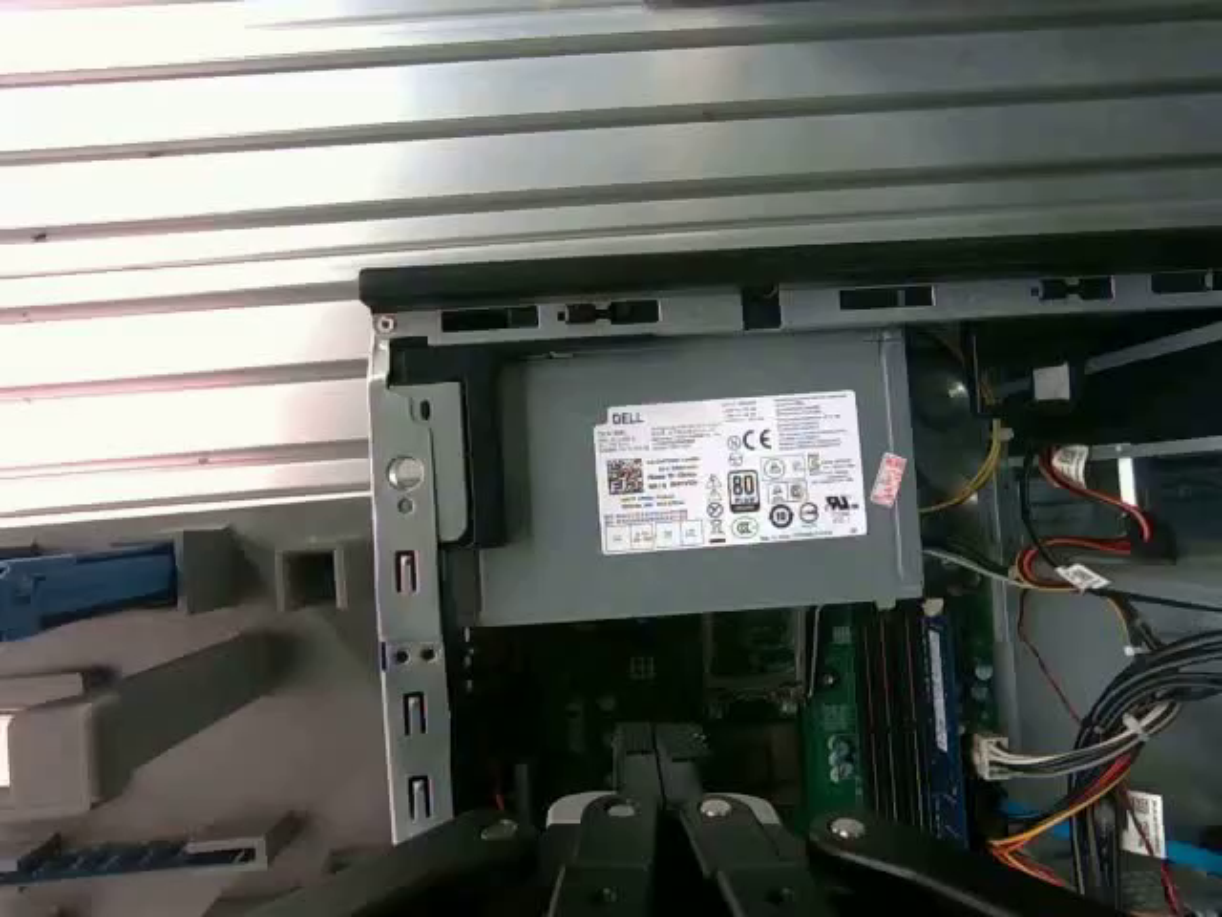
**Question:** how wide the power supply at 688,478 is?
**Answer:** 3.1 inches.

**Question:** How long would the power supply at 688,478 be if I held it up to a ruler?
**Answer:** 4.4 inches.

